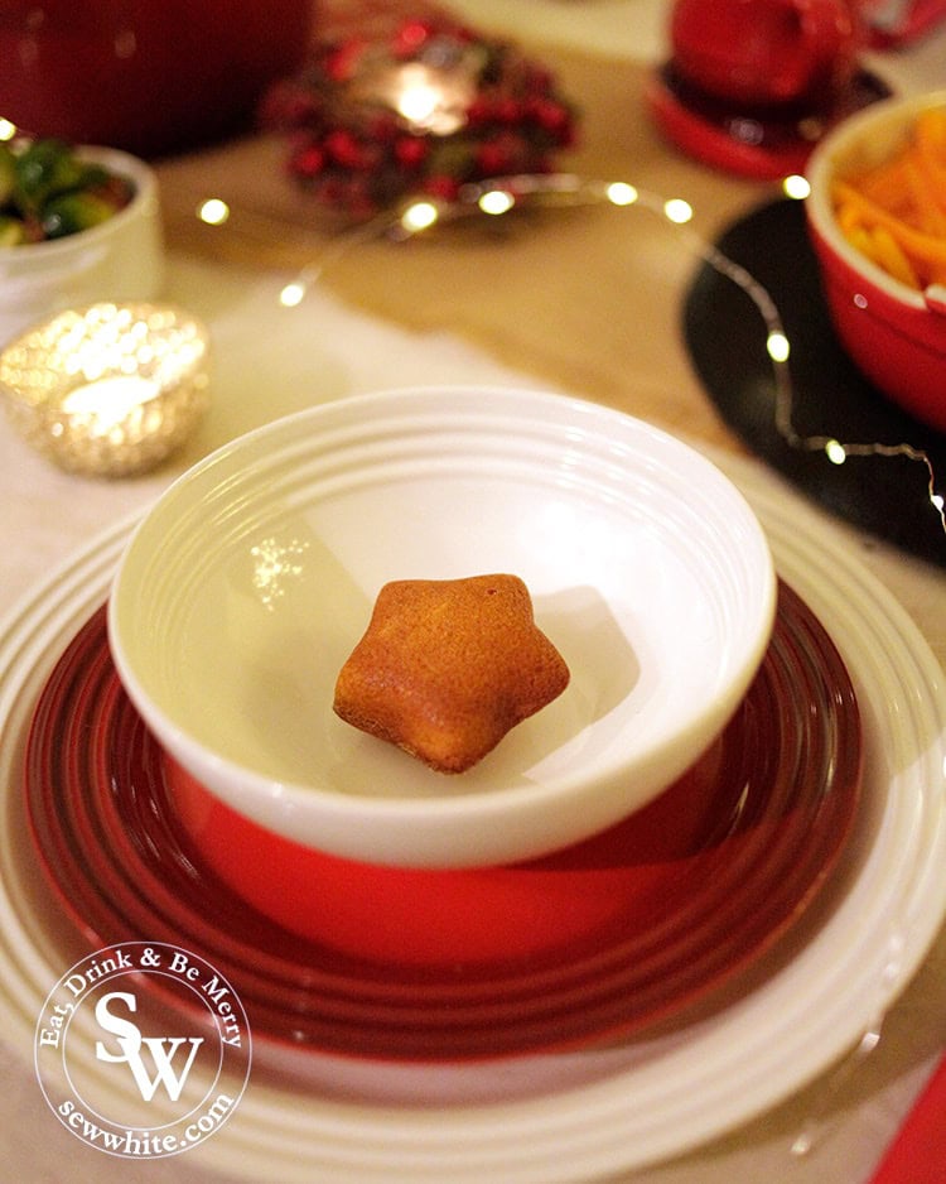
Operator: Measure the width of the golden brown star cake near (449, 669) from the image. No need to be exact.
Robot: Roughly 6 cm.
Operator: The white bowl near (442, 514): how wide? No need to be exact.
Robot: About 13 cm.
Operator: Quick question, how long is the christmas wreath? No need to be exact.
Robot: 13 cm.
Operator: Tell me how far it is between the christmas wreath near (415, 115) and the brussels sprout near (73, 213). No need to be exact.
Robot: Around 16 cm, point to point.
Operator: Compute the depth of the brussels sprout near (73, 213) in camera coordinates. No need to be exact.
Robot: 60 cm or so.
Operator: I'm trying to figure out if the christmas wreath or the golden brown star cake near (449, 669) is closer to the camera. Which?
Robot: The golden brown star cake is closer to the camera.
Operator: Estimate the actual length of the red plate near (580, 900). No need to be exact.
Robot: Best guess, 19 cm.
